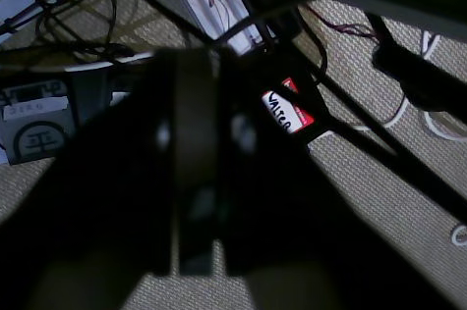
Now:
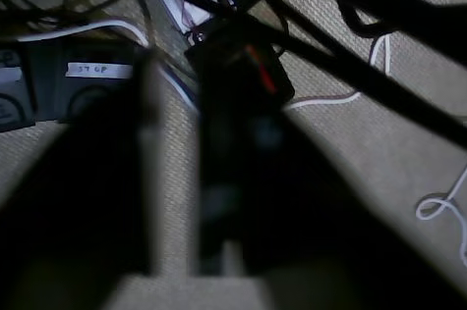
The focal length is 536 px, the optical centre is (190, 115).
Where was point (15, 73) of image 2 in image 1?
[61, 102]
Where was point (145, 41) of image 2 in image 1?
hidden
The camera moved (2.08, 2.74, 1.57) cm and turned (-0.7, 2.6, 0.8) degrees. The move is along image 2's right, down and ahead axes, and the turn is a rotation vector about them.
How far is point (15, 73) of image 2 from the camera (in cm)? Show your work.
Same point in image 1: (61, 102)
Lens distortion: small
Without the rotation = (61, 102) rotated by (0.7, -2.6, -0.8) degrees = (35, 97)
Parallax in y = 97 - 73 = 24 px
Pixels from centre = 97 - 115 = -18 px
Depth = (focal length * move down - pixels from centre * move ahead) / parallax = (536 * 2.74 - (-18) * 1.57) / 24 = (1468.64 - (-28.26)) / 24 = 1496.9 / 24 = 62.4 cm
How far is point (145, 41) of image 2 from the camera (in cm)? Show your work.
Same point in image 1: hidden, so can't triangulate
Depth ≈ 67.6 cm
